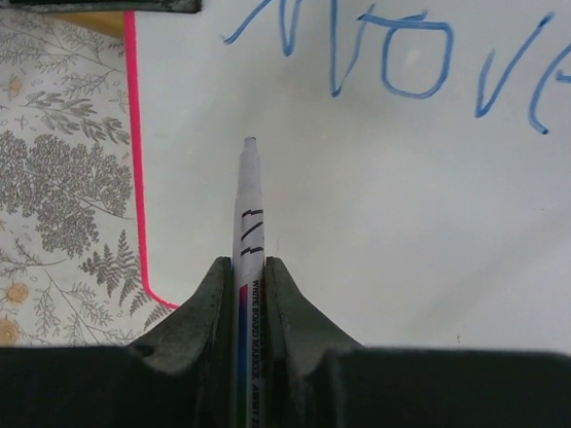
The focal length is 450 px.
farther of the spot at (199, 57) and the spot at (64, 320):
the spot at (64, 320)
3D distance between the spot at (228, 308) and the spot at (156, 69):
15 cm
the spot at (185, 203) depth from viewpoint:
27 cm
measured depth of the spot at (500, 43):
18 cm
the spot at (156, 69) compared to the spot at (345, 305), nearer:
the spot at (156, 69)
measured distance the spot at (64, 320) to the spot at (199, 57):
30 cm
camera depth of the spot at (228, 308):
10 cm
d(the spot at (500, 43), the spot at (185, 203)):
18 cm
